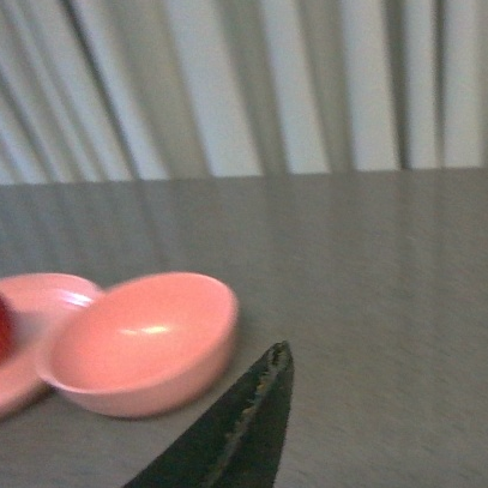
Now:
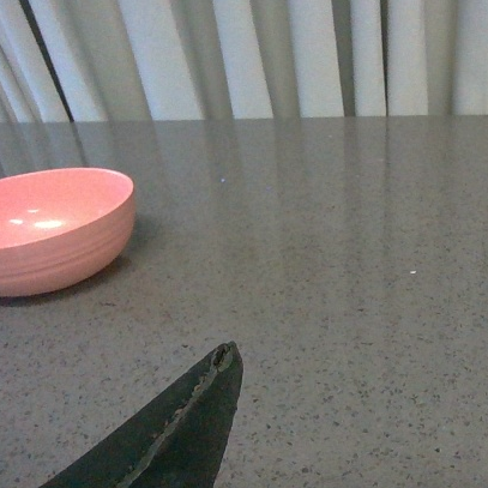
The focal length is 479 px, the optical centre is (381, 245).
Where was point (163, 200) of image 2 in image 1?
[242, 284]
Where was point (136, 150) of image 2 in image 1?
[203, 216]
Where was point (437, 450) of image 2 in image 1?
out of view
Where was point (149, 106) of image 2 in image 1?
[210, 162]
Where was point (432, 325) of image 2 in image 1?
out of view
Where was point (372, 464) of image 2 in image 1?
out of view
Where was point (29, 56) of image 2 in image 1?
[96, 121]
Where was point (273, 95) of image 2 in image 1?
[328, 148]
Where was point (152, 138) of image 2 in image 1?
[216, 201]
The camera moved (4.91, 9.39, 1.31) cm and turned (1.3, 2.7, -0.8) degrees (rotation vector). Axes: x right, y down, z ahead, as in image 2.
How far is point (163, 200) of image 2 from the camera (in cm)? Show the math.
In image 1: (242, 284)
Lens distortion: small
With the camera's turn undone = (242, 284) rotated by (-1.3, -2.7, 0.8) degrees = (216, 293)
Shift in y = 293 - 200 = 93 px
Pixels from centre = 293 - 245 = 48 px
Depth = (focal length * move down - pixels from centre * move ahead) / shift = (479 * 9.39 - 48 * 1.31) / 93 = (4497.81 - 62.88) / 93 = 4434.93 / 93 = 47.7 cm
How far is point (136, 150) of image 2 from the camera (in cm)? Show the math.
In image 1: (203, 216)
Lens distortion: small
With the camera's turn undone = (203, 216) rotated by (-1.3, -2.7, 0.8) degrees = (177, 224)
Shift in y = 224 - 150 = 74 px
Pixels from centre = 224 - 245 = -21 px
Depth = (focal length * move down - pixels from centre * move ahead) / shift = (479 * 9.39 - (-21) * 1.31) / 74 = (4497.81 - (-27.51)) / 74 = 4525.32 / 74 = 61.2 cm
